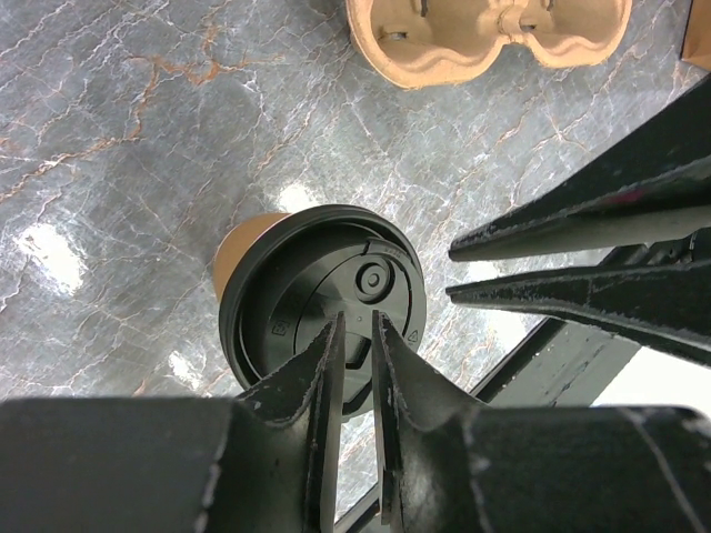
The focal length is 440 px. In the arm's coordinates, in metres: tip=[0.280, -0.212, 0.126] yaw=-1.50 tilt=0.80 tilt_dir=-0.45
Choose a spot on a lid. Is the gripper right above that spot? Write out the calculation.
Lid: pixel (331, 260)
Where the gripper would land: (343, 313)
Error right in the picture ≈ -0.006 m
Error up in the picture ≈ 0.020 m
Picture right, in the arm's axes = (cos(yaw), sin(yaw)) = (cos(-1.50), sin(-1.50)) = (0.071, -0.997)
Picture up, in the arm's axes = (-sin(yaw), cos(yaw)) = (0.997, 0.071)
Move = error right * picture right + error up * picture up = -0.006 * (0.071, -0.997) + 0.020 * (0.997, 0.071) = (0.020, 0.007) m
Goal = tip + move = (0.280, -0.212) + (0.020, 0.007) = (0.300, -0.205) m
Length of the move = sqrt(0.020^2 + 0.007^2) = 0.021 m
Lined up (within 0.02 m)? 0.021 >= 0.02, so no
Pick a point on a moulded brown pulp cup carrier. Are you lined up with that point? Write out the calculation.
Moulded brown pulp cup carrier: pixel (426, 36)
Where the gripper would land: (343, 313)
Error right in the picture ≈ 0.105 m
Error up in the picture ≈ 0.133 m
Picture right, in the arm's axes = (cos(yaw), sin(yaw)) = (cos(-1.50), sin(-1.50)) = (0.071, -0.997)
Picture up, in the arm's axes = (-sin(yaw), cos(yaw)) = (0.997, 0.071)
Move = error right * picture right + error up * picture up = 0.105 * (0.071, -0.997) + 0.133 * (0.997, 0.071) = (0.140, -0.095) m
Goal = tip + move = (0.280, -0.212) + (0.140, -0.095) = (0.420, -0.307) m
Length of the move = sqrt(0.140^2 + (-0.095)^2) = 0.169 m
Lined up (within 0.02 m)? 0.169 >= 0.02, so no
